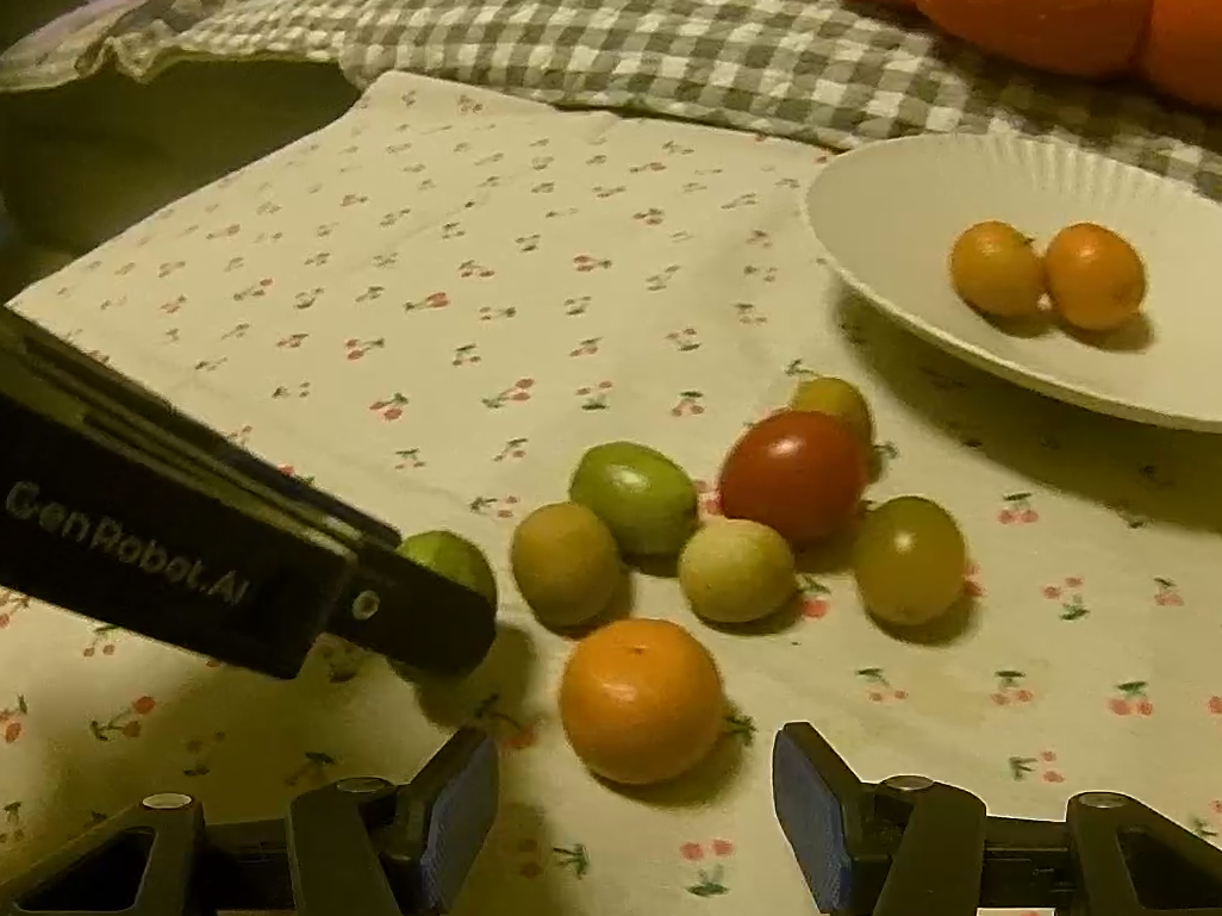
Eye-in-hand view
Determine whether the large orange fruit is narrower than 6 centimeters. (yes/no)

yes

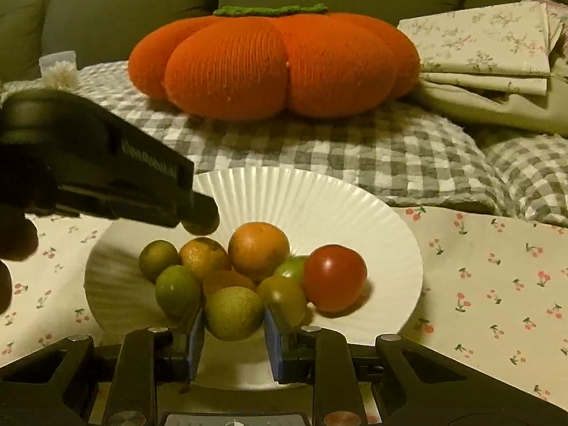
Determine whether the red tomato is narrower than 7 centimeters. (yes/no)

yes

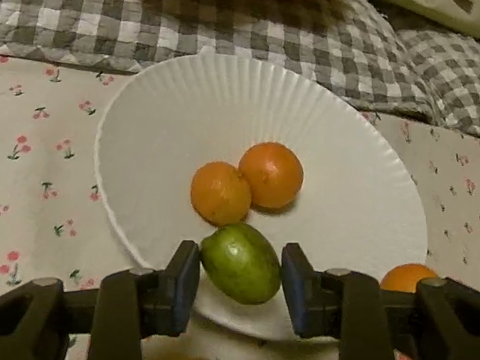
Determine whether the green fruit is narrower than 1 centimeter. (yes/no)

no

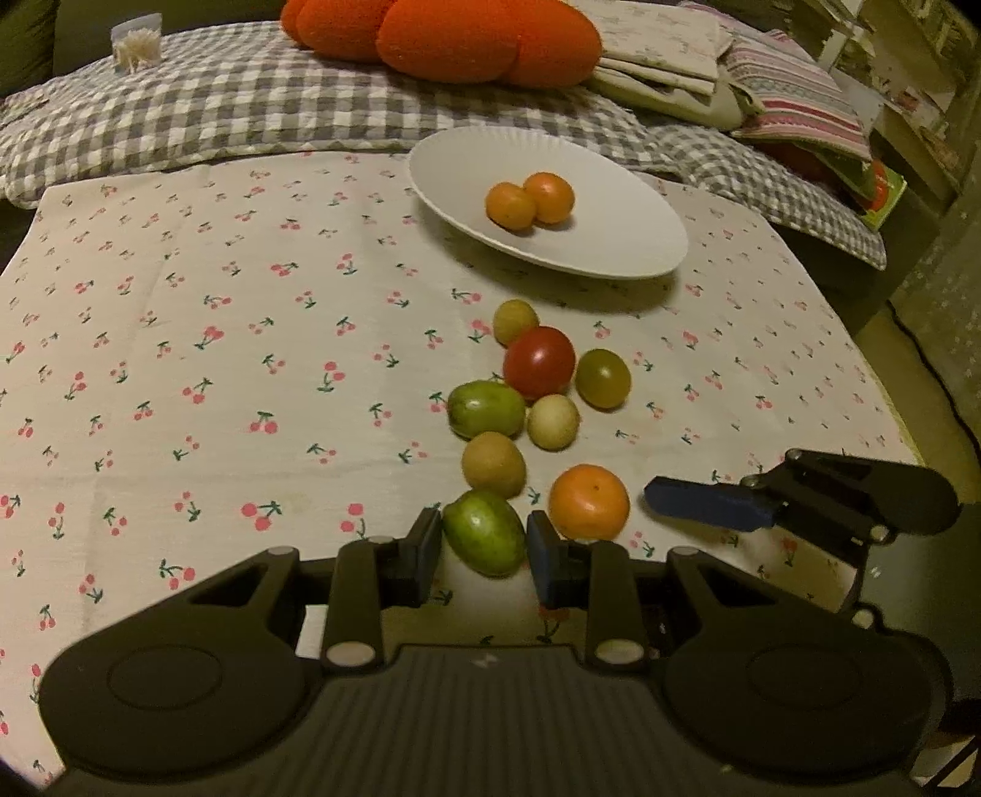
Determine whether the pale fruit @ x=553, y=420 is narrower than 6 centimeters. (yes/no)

yes

